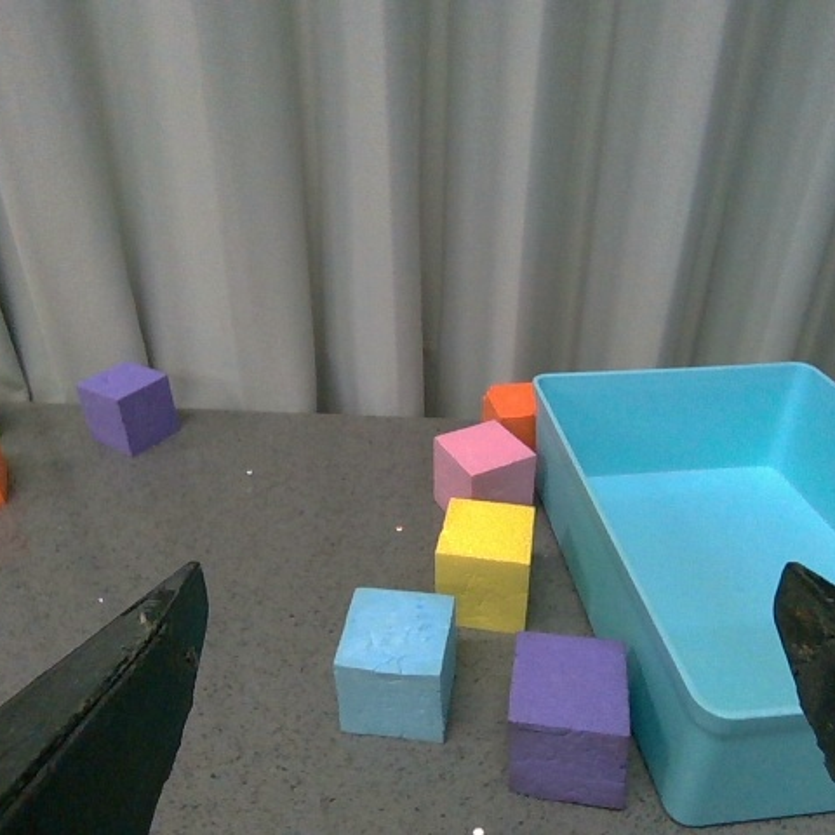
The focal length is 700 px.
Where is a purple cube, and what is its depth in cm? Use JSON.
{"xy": [569, 717], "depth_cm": 33.1}
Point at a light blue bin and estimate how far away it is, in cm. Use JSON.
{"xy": [741, 766], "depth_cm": 30.9}
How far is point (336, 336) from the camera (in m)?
0.705
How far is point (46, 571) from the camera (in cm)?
50.8
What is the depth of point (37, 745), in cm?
6.5
